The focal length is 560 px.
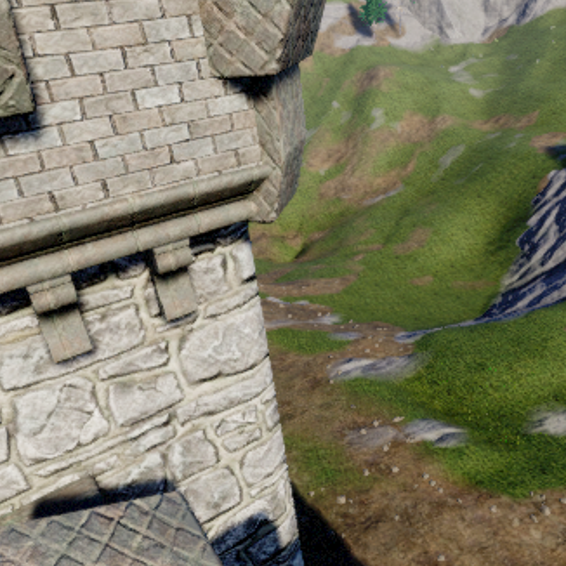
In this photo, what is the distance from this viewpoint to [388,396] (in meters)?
25.4

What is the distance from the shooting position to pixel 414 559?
17.0 meters

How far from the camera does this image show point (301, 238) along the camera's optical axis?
2291 inches

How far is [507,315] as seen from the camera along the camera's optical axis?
107 ft

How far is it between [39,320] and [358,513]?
16828mm

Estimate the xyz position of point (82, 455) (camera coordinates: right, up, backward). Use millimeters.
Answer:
(-1913, -1678, -5785)

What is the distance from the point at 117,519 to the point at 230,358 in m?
2.17

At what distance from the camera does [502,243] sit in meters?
43.7

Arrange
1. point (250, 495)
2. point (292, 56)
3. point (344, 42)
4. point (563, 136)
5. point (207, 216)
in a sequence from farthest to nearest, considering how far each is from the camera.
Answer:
point (344, 42), point (563, 136), point (250, 495), point (207, 216), point (292, 56)

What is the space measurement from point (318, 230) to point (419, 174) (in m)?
12.5

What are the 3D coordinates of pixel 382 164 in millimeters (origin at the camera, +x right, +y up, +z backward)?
(11537, 13549, -61623)

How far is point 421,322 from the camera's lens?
1412 inches

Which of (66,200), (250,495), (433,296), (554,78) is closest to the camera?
(66,200)

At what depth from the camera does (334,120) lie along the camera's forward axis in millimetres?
68332

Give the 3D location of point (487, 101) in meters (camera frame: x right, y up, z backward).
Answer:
(25.34, 22.48, -65.33)

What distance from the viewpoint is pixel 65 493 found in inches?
224

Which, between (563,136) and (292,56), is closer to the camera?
(292,56)

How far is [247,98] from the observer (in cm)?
476

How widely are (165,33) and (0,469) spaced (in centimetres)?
408

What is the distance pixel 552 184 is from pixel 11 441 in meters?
47.1

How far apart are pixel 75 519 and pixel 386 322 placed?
32.9 metres

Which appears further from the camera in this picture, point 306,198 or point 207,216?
point 306,198

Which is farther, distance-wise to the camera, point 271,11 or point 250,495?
point 250,495
